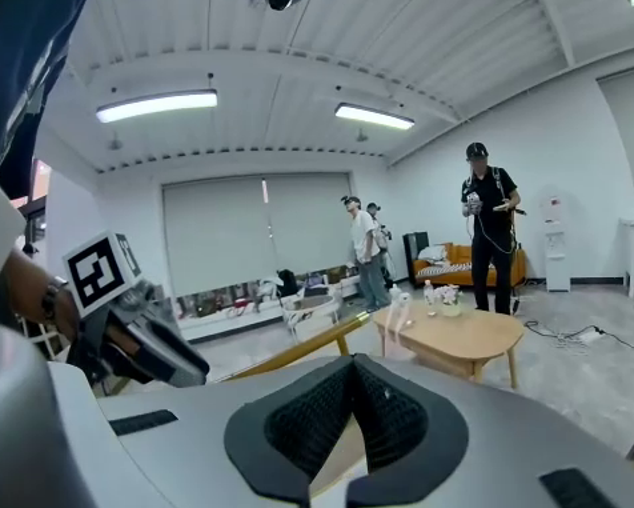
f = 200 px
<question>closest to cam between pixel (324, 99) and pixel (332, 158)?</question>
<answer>Of pixel (324, 99) and pixel (332, 158), the shallower in depth is pixel (324, 99).</answer>
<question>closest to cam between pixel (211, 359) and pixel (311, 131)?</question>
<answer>Of pixel (211, 359) and pixel (311, 131), the shallower in depth is pixel (211, 359).</answer>
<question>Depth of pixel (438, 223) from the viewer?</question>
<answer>Pixel (438, 223) has a depth from the camera of 3.25m.</answer>
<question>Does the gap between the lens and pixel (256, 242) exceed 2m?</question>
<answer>Yes.</answer>
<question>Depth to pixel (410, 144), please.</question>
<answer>As far as I can tell, pixel (410, 144) is 3.36m from the camera.</answer>
